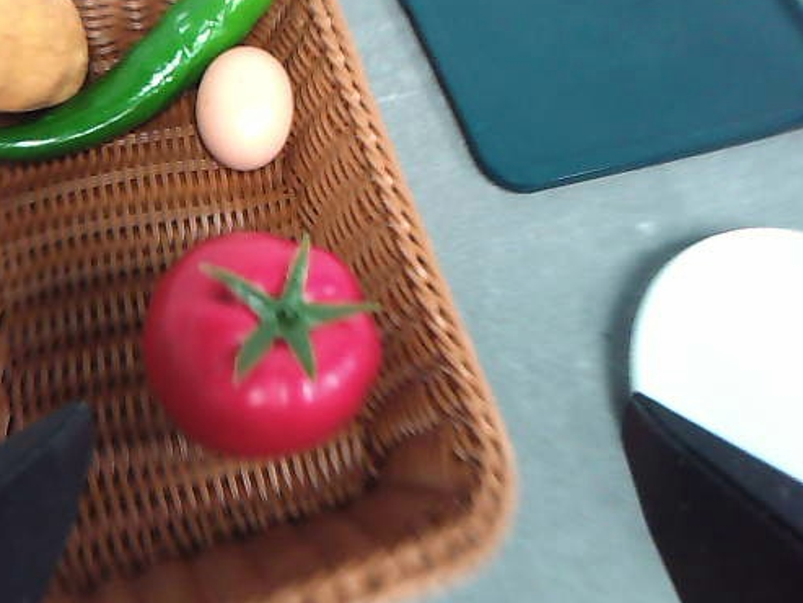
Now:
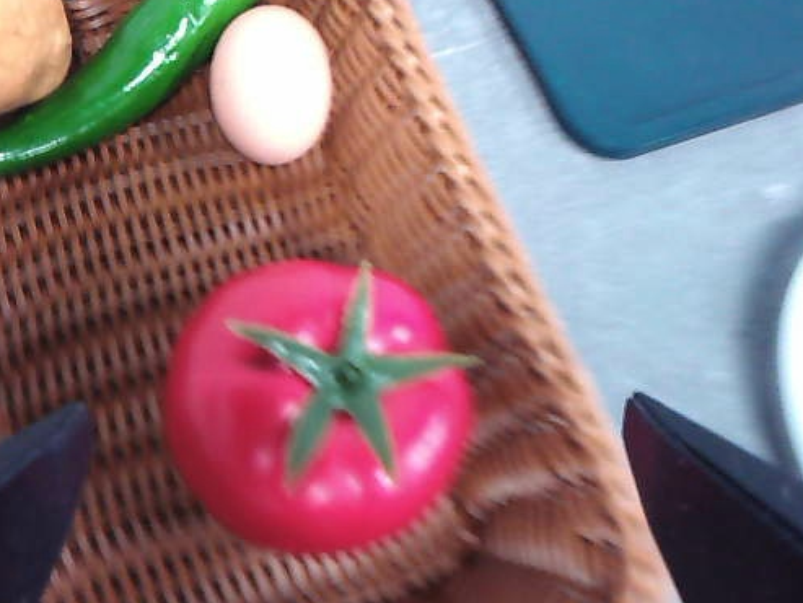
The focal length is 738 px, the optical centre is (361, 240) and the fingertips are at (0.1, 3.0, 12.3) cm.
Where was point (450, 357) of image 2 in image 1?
[361, 305]
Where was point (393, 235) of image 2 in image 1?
[333, 231]
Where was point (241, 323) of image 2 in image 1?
[211, 266]
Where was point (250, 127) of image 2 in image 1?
[225, 139]
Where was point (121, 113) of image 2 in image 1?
[123, 120]
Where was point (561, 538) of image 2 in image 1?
[440, 460]
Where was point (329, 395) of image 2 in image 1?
[271, 327]
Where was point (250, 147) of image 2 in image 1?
[224, 154]
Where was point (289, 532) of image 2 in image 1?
[232, 425]
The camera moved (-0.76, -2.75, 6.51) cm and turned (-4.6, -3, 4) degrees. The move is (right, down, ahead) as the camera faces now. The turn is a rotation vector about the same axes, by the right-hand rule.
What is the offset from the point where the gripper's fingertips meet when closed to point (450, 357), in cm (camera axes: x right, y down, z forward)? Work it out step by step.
Same point in image 1: (361, 305)
Lens distortion: small
With the camera's turn undone = (361, 305) rotated by (4.6, 3, -4) degrees = (402, 244)
Shift in y = 244 - 357 = -113 px
Pixels from centre = 244 - 240 = 4 px
Depth = (focal length · move down - pixels from centre · move ahead) / shift = (738 · (-2.75) - 4 · 6.51) / (-113) = (-2029.5 - 26.04) / (-113) = -2055.54 / (-113) = 18.2 cm
Right of the camera = (x - centre x) · depth / focal length = (450 - 361) · 18.2 / 738 = 2.2 cm
Down from the camera = (y - centre y) · depth / focal length = (357 - 240) · 18.2 / 738 = 2.9 cm
From the fingertips = (right, down, depth) - fingertips = (2.2, 2.9, 18.2) - (0.1, 3.0, 12.3) = (2.1, -0.1, 5.9) cm
Would closing now pinch that exact spot? no
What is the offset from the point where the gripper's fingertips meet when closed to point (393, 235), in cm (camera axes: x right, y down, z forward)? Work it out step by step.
Same point in image 1: (333, 231)
Lens distortion: small
With the camera's turn undone = (333, 231) rotated by (4.6, 3, -4) degrees = (369, 172)
Shift in y = 172 - 235 = -63 px
Pixels from centre = 172 - 240 = -68 px
Depth = (focal length · move down - pixels from centre · move ahead) / shift = (738 · (-2.75) - (-68) · 6.51) / (-63) = (-2029.5 - (-442.68)) / (-63) = -1586.82 / (-63) = 25.2 cm
Right of the camera = (x - centre x) · depth / focal length = (393 - 361) · 25.2 / 738 = 1.1 cm
Down from the camera = (y - centre y) · depth / focal length = (235 - 240) · 25.2 / 738 = -0.2 cm
From the fingertips = (right, down, depth) - fingertips = (1.1, -0.2, 25.2) - (0.1, 3.0, 12.3) = (1.0, -3.2, 12.9) cm
Would closing now pinch that exact spot? no
